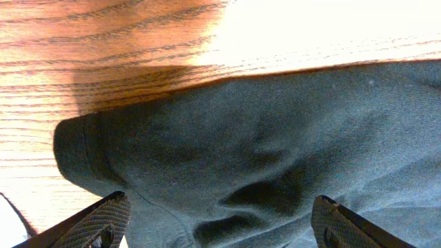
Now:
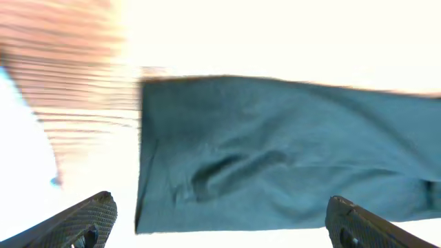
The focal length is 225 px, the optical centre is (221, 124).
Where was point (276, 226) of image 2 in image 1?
out of view
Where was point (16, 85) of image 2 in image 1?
out of view
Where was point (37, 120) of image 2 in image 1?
out of view
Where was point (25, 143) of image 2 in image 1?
out of view
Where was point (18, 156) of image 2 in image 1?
out of view
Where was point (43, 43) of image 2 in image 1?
out of view
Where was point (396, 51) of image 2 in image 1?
out of view
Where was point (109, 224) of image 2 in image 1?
on the gripper
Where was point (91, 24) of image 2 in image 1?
out of view
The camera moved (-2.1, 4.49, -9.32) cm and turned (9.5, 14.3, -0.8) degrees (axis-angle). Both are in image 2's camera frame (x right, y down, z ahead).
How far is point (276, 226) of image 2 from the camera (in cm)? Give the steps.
Match in image 1: out of view, so can't triangulate
Estimated depth ≈ 30.1 cm
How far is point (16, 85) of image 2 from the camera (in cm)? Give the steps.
Match in image 1: out of view, so can't triangulate
Estimated depth ≈ 16.8 cm
